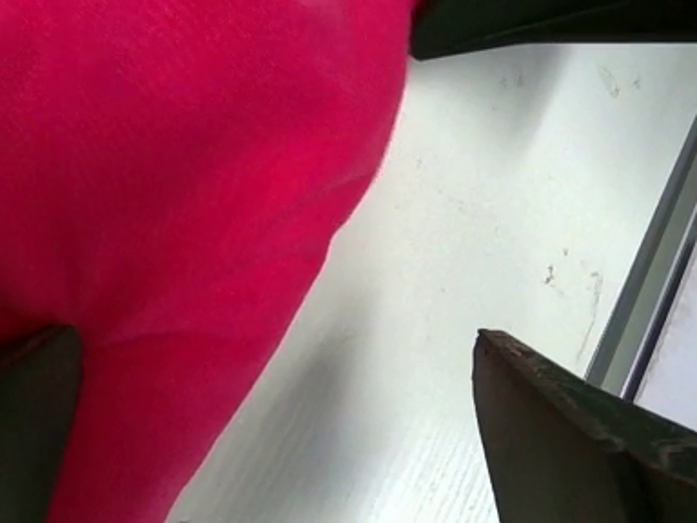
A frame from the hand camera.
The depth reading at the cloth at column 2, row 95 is 0.120 metres.
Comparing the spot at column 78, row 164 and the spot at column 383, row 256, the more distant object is the spot at column 383, row 256.
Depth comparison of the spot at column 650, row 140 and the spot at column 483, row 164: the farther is the spot at column 650, row 140.
